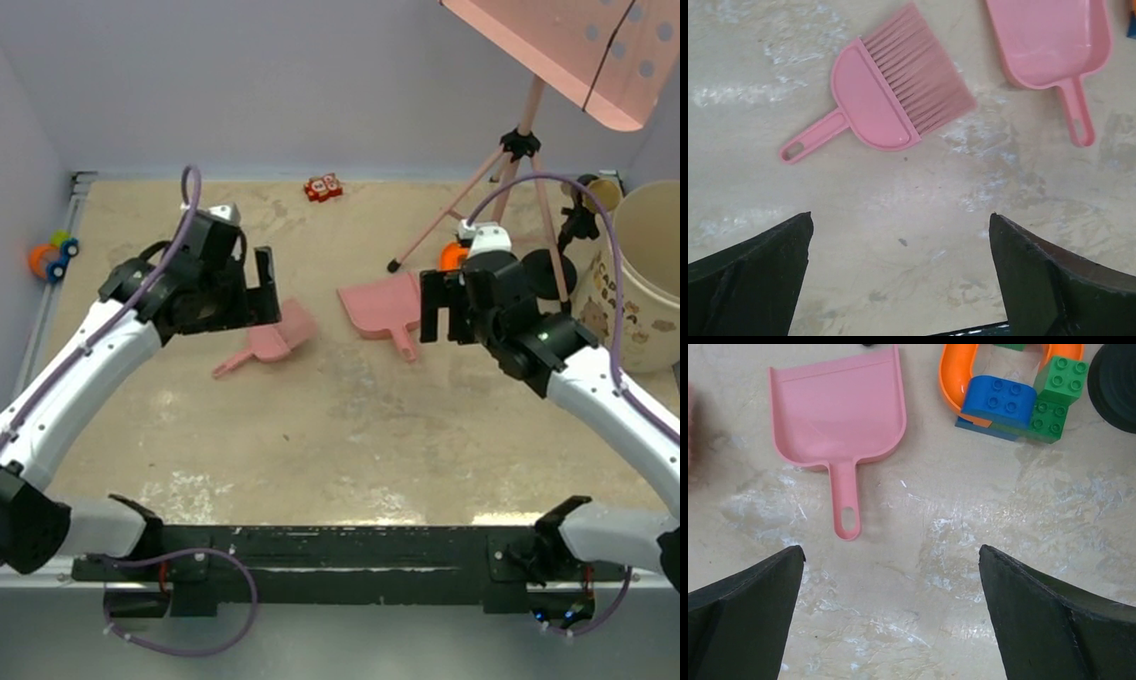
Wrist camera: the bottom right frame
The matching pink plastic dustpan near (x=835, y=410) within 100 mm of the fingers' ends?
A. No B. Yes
A
